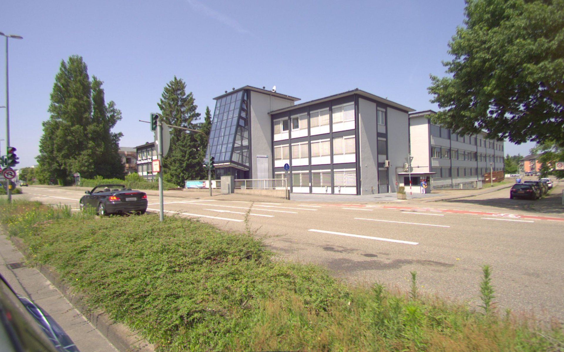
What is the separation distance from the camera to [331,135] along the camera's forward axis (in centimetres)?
3363

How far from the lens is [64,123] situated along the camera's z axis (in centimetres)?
7078

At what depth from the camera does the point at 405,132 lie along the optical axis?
131 ft

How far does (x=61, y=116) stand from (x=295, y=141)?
69.4m

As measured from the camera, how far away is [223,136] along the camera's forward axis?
42429 mm

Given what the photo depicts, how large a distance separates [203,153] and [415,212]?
3986 centimetres

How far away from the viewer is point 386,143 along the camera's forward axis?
36.0 m

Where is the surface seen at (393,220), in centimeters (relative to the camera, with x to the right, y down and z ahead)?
(429, 164, 1087)

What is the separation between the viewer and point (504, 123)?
21732mm

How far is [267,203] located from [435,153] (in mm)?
39488

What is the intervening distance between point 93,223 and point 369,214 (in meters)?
10.3

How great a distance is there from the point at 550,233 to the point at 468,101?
40.3ft

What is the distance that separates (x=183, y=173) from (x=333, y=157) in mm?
21952

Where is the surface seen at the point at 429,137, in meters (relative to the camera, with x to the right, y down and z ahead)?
(24.38, -5.84, 46.91)

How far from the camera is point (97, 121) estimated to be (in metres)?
74.9

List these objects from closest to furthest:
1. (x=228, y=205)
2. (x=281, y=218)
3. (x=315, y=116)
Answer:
1. (x=281, y=218)
2. (x=228, y=205)
3. (x=315, y=116)

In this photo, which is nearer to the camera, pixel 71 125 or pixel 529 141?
pixel 529 141

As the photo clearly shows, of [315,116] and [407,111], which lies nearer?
[315,116]

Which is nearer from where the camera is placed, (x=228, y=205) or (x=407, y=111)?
(x=228, y=205)

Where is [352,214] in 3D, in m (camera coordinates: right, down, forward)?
(3.30, 1.69, 13.01)

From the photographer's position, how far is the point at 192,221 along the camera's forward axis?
1123cm

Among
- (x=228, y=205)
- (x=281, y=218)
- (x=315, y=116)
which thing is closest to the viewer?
(x=281, y=218)

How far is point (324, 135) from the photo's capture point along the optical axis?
34295 mm
